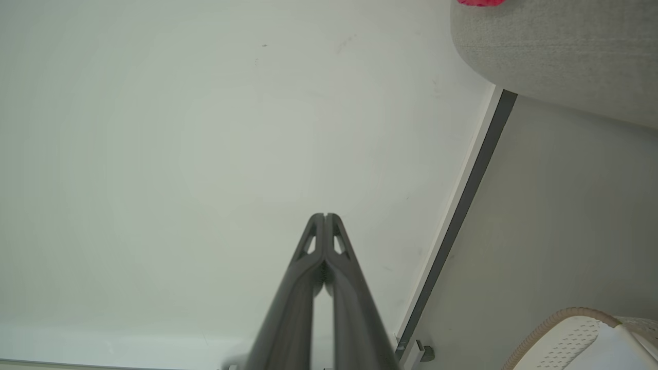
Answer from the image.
I want to know how far the basket seen at column 566, row 321 is from the camera. Reply in plain English.
Answer: The camera sees the basket seen at column 566, row 321 at a depth of 326 mm.
does the point at column 262, row 114 sit closer to the lens than the seat seen at column 554, row 51 does
Answer: No
For the log: distance between the seat seen at column 554, row 51 and the basket seen at column 566, row 321? Reply in plain English.
Answer: The estimated distance from the basket seen at column 566, row 321 to the seat seen at column 554, row 51 is 352 mm.
From the camera's point of view, is the point at column 540, row 284 more than 1000 mm away?
Answer: No
